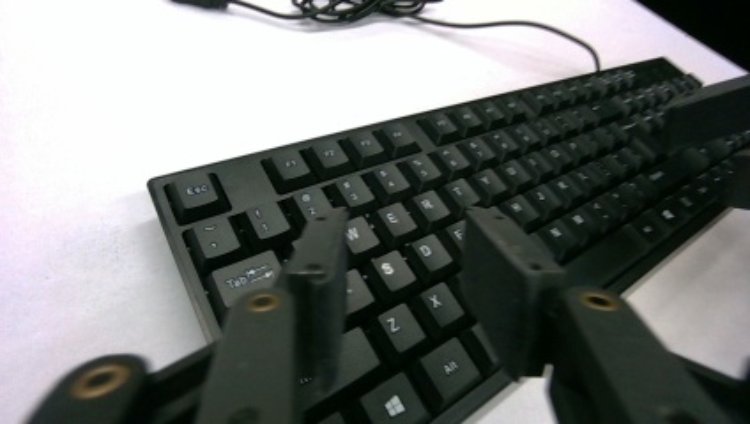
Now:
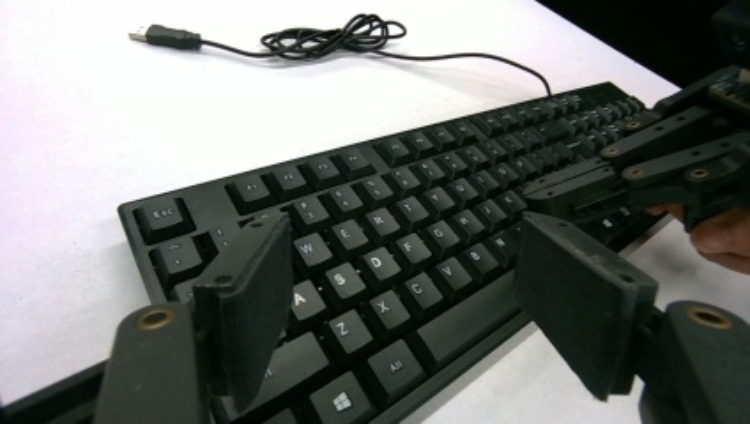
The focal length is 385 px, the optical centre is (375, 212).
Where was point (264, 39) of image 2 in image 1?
[295, 0]
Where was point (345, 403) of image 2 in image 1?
[398, 408]
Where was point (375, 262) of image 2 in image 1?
[425, 251]
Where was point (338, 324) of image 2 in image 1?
[388, 319]
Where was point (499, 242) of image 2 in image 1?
[555, 232]
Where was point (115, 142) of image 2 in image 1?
[140, 108]
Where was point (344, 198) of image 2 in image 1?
[389, 179]
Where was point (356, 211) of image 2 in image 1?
[402, 193]
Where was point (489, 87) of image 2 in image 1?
[533, 60]
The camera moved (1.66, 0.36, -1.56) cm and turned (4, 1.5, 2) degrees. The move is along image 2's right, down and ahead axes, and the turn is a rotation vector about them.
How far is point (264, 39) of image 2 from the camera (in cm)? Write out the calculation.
Same point in image 1: (295, 0)
Lens distortion: small
Corrected for the turn = (295, 0) rotated by (-4, -1.5, -2) degrees = (281, 36)
Parallax in x = 281 - 264 = 17 px
Pixels from centre = 281 - 375 = -94 px
Depth = (focal length * move right - pixels from centre * move ahead) / parallax = (385 * 1.66 - (-94) * (-1.56)) / 17 = (639.1 - 146.64) / 17 = 492.46 / 17 = 29.0 cm
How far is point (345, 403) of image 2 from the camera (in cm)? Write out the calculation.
Same point in image 1: (398, 408)
Lens distortion: small
Corrected for the turn = (398, 408) rotated by (-4, -1.5, -2) degrees = (396, 442)
Parallax in x = 396 - 345 = 51 px
Pixels from centre = 396 - 375 = 21 px
Depth = (focal length * move right - pixels from centre * move ahead) / parallax = (385 * 1.66 - 21 * (-1.56)) / 51 = (639.1 - (-32.76)) / 51 = 671.86 / 51 = 13.2 cm
